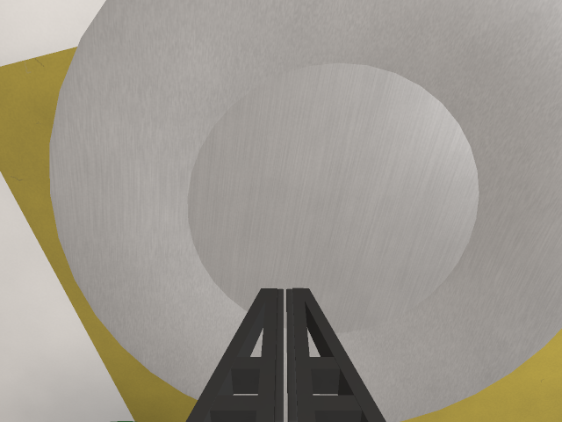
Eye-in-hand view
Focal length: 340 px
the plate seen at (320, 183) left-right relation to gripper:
right
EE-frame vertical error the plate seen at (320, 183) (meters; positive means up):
+0.016
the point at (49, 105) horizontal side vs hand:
left
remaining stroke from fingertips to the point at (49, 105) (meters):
0.054
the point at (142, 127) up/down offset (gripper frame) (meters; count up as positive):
+0.038
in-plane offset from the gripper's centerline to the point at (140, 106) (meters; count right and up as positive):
[-0.048, +0.045]
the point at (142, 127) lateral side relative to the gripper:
left
